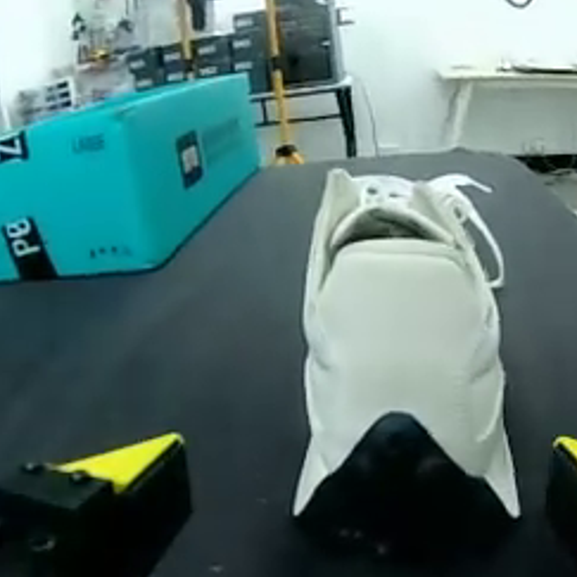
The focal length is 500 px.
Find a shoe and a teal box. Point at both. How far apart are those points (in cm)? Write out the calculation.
Shoe: at (402, 312), depth ≈ 15.0 cm
Teal box: at (100, 188), depth ≈ 41.1 cm
Gap across the image ≈ 26.7 cm
Depth gap = 41.1 - 15.0 = 26.1 cm
Total distance = √(gap across the image² + depth gap²) = √(26.7² + 26.1²) = 37.3 cm
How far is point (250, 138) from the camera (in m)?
0.738
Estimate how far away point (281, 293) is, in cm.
38.3
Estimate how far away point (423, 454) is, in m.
0.140
